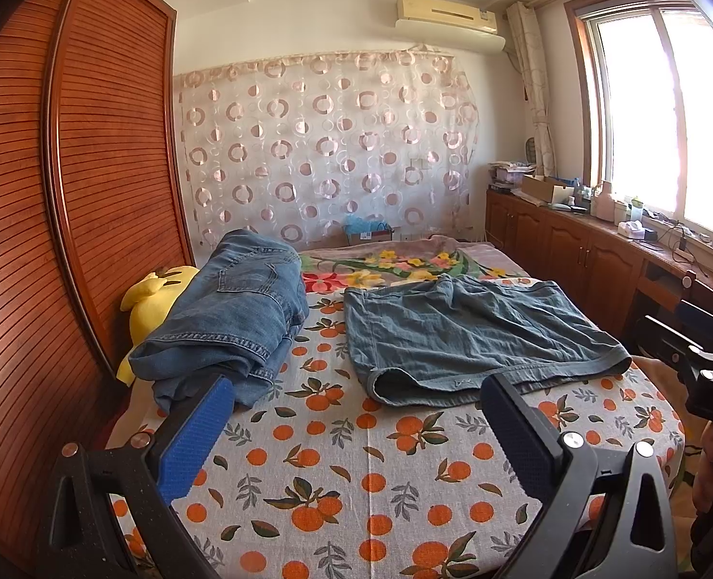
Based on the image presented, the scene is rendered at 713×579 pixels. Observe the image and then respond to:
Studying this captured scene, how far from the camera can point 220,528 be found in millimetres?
167

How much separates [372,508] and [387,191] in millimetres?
2161

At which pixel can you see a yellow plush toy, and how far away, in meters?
(152, 304), 0.651 meters

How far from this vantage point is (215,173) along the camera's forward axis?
6.278 ft

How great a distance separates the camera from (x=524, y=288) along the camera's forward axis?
51.3cm

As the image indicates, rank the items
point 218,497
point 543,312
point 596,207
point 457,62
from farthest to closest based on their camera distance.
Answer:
point 457,62 > point 596,207 > point 543,312 > point 218,497

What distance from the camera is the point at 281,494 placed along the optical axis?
207 millimetres

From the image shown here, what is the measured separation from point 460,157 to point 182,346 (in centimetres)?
228.4

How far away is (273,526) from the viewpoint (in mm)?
177

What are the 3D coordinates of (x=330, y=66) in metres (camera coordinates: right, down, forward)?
(-0.184, -1.604, 1.691)

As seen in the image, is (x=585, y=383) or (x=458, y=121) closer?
(x=585, y=383)

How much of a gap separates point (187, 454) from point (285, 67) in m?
2.334

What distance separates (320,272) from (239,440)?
1051 millimetres

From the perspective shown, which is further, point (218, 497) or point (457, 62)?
point (457, 62)

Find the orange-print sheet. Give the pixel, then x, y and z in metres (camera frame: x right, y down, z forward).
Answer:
(363, 453), at (0.006, 0.153, 0.247)

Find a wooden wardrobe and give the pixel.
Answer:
[75,189]

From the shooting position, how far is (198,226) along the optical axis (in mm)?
2066

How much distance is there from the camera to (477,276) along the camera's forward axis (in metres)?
1.228

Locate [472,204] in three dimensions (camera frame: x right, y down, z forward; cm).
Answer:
(93.2, -68.8, 220.6)

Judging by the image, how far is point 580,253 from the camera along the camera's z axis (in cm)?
128.7
